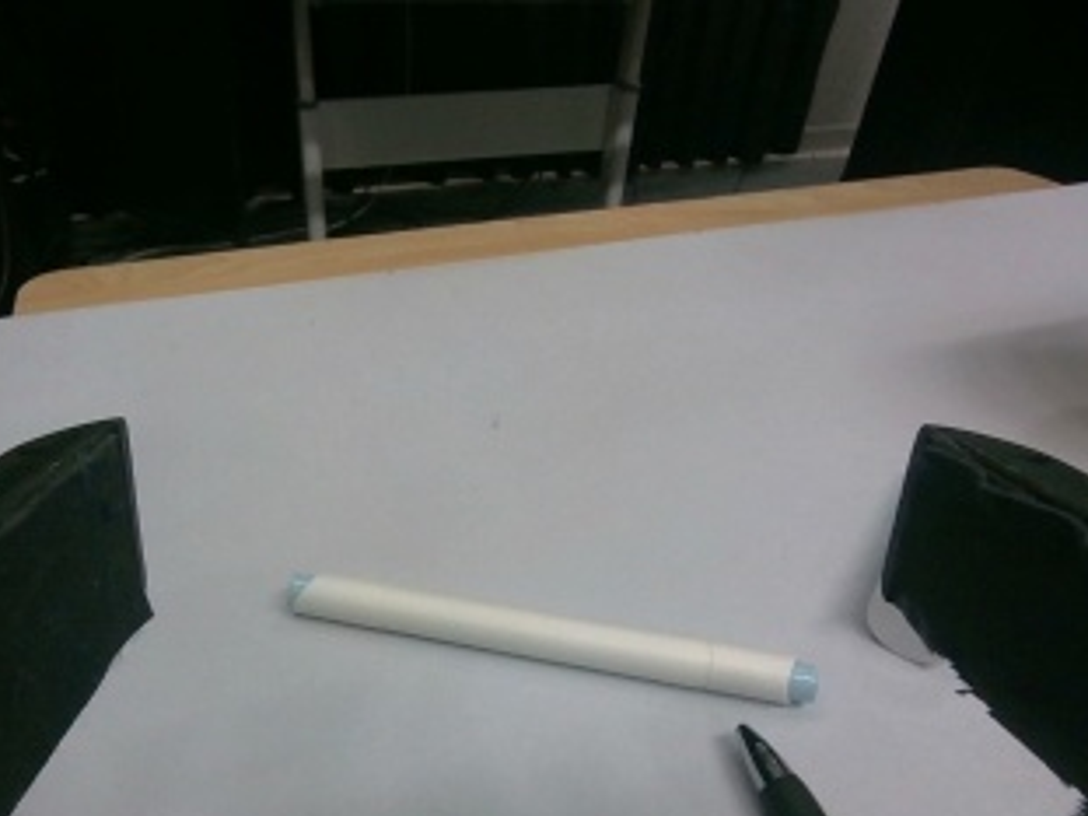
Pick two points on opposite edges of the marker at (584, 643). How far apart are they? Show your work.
Actual span ≈ 14.8 cm
Edges: (288, 589), (818, 687)
Span in the image = √((818 - 288)² + (687 - 589)²) = 539 px
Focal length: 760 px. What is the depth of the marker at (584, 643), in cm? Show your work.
Depth = focal length × actual span / span in the image = 760 × 14.8 / 539 = 20.9 cm
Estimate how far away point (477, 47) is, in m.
1.835
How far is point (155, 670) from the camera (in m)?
0.211
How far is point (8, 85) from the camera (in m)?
1.617
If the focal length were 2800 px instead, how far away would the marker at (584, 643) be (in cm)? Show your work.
Depth = focal length × actual span / span in the image = 2800 × 14.8 / 539 = 76.9 cm
